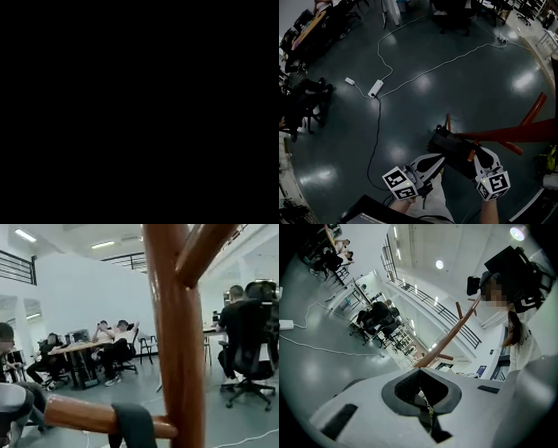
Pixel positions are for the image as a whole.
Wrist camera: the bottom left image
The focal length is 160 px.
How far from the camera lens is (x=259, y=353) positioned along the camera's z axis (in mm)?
1265

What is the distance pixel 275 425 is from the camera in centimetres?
97.8

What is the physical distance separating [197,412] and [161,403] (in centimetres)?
194.8

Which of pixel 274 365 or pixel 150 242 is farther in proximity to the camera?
pixel 274 365

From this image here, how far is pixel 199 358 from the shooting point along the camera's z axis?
0.107 metres

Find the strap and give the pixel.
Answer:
(137, 443)

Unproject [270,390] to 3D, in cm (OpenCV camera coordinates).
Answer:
(162.0, 58.9, 154.8)

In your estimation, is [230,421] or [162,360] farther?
[230,421]

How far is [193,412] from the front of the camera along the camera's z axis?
0.344 ft

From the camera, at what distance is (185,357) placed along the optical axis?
105mm

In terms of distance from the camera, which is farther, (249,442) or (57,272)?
(57,272)

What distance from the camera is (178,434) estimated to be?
11.2 centimetres

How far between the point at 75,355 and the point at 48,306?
273.3 centimetres

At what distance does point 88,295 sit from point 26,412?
477.2cm

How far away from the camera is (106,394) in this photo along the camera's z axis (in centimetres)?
240.5

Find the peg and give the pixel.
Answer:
[79, 415]

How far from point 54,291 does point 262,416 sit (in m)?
5.515

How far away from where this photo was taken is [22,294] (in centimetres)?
413.0

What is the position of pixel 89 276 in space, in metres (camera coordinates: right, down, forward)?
(-1.424, -1.749, 4.554)
